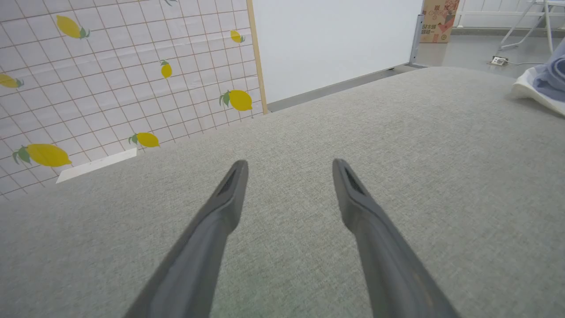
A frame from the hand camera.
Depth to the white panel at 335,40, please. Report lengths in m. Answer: 1.079 m
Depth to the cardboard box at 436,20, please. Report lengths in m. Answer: 2.072 m
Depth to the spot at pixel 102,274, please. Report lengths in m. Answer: 0.128 m
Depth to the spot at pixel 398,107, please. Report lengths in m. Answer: 0.283 m
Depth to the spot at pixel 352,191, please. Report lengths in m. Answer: 0.089 m
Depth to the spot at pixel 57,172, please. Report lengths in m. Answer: 0.624 m
